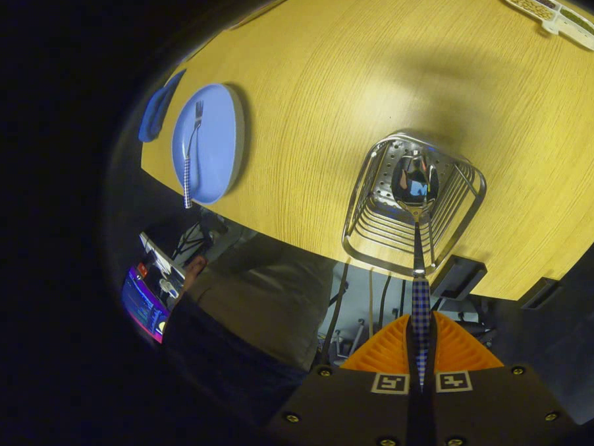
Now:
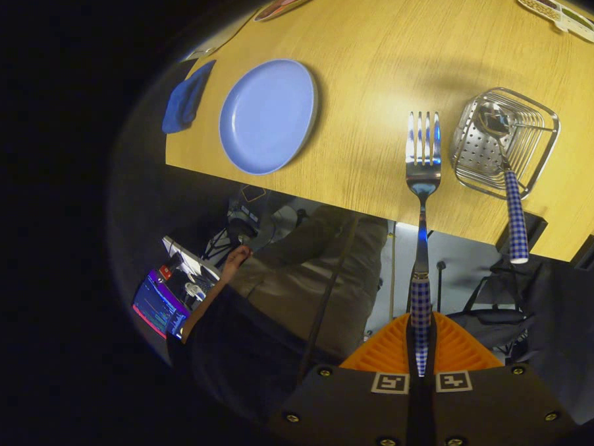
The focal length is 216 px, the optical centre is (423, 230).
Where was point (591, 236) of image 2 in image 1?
[543, 278]
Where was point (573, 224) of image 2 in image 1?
[523, 268]
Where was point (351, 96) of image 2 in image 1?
[280, 124]
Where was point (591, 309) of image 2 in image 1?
[549, 333]
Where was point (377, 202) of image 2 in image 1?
[306, 238]
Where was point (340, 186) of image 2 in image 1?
[273, 218]
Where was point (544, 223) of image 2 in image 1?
[486, 268]
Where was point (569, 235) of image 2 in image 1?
[517, 278]
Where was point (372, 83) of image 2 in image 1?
[300, 109]
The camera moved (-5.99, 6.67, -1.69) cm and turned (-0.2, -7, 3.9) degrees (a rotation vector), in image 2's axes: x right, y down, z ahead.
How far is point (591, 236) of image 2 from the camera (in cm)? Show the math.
Same point in image 1: (543, 278)
Lens distortion: too large to triangulate
Depth ≈ 31.4 cm
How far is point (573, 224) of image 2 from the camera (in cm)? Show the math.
Same point in image 1: (523, 268)
Lens distortion: too large to triangulate
Depth ≈ 30.6 cm
